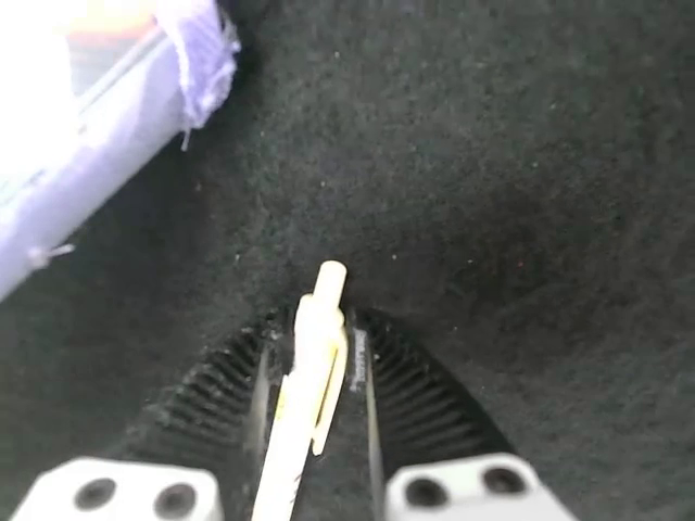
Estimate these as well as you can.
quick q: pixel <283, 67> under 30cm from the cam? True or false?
True.
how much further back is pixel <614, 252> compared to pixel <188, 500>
About 4.3cm.
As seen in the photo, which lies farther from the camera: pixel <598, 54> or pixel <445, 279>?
Pixel <445, 279>.
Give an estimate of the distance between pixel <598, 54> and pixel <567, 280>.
About 5.4cm.
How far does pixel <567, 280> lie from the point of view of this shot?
About 12.6cm.
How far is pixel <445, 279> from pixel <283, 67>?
About 6.6cm.
